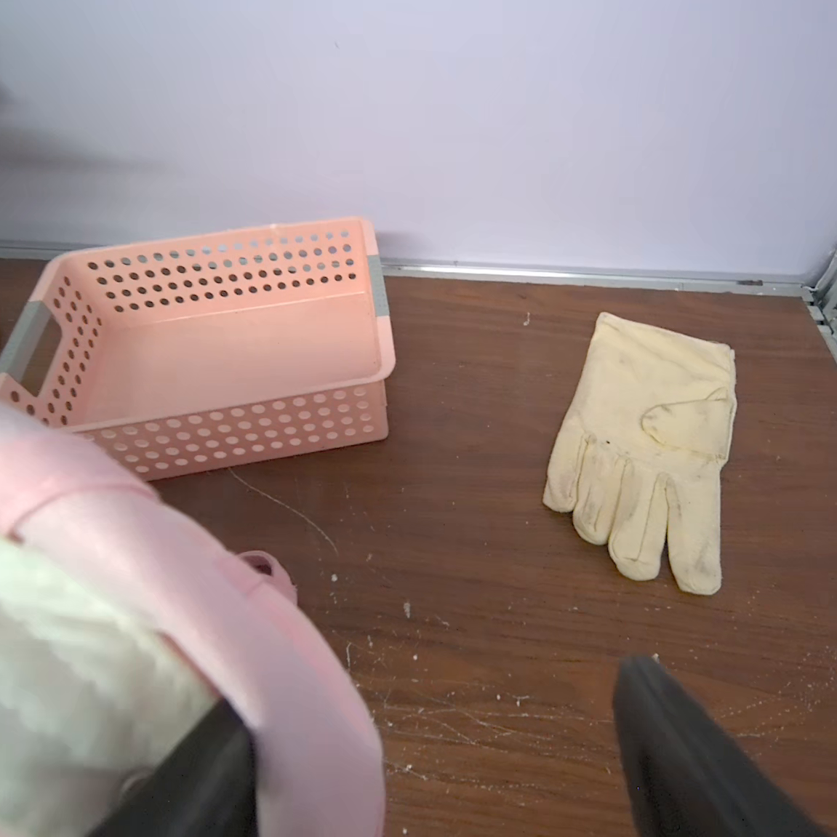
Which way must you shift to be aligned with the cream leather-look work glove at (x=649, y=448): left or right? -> The lateral correction needed for the cream leather-look work glove at (x=649, y=448) is to the right.
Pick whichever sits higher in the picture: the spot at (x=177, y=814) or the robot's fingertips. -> In the picture, the robot's fingertips appear higher than the spot at (x=177, y=814).
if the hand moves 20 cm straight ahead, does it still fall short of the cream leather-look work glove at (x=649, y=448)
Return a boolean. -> true
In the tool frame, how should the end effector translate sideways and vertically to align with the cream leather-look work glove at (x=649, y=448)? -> To line the gripper up with the cream leather-look work glove at (x=649, y=448) in its own frame, it should move 18.3 cm to the right and 13.3 cm down.
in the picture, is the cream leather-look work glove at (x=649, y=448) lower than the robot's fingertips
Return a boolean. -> False.
